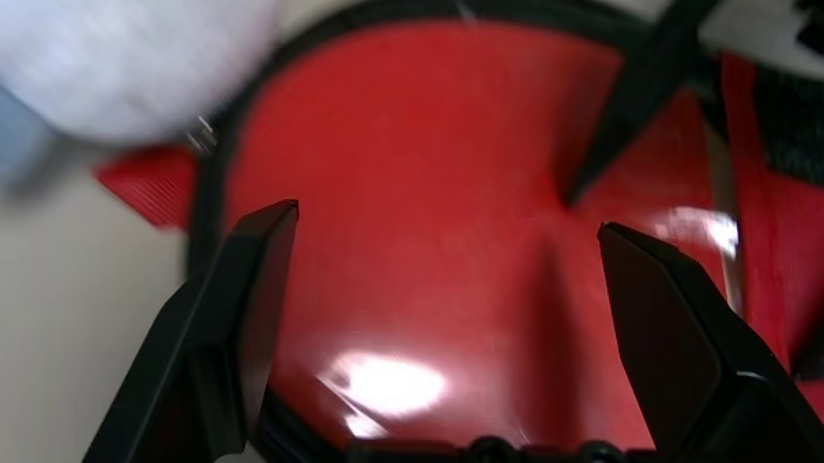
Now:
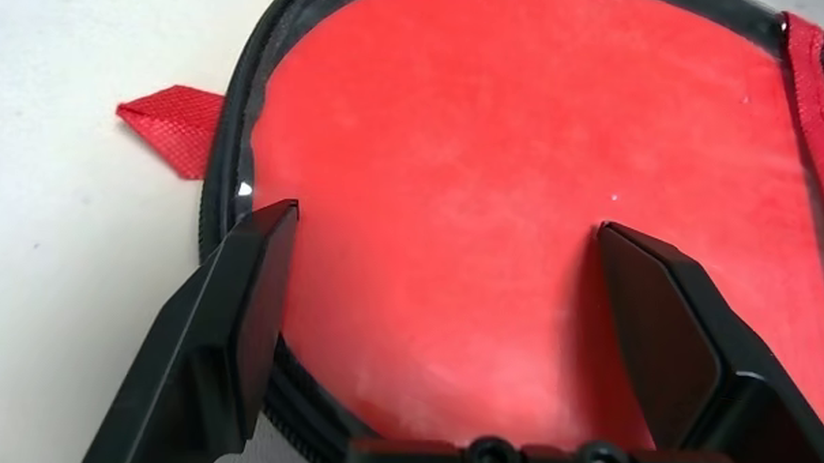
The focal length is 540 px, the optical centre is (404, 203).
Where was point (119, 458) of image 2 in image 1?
on the gripper
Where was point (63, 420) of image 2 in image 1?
[53, 462]
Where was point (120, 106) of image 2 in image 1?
[96, 171]
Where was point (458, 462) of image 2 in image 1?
on the gripper
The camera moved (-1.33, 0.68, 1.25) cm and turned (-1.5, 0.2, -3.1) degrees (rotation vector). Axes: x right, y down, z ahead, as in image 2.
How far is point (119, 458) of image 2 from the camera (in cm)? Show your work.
Match in image 1: it moves with the camera, so can't triangulate
Depth by eye ≈ 6.0 cm
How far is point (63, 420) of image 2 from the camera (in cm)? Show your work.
Match in image 1: (53, 462)
Lens distortion: small
Without the rotation = (53, 462) rotated by (1.5, -0.2, 3.1) degrees = (41, 426)
Parallax in x = 41 - 63 = -22 px
Pixels from centre = 41 - 404 = -363 px
Depth = (focal length · move right - pixels from centre · move ahead) / parallax = (540 · (-1.33) - (-363) · 1.25) / (-22) = (-718.2 - (-453.75)) / (-22) = -264.45 / (-22) = 12.0 cm
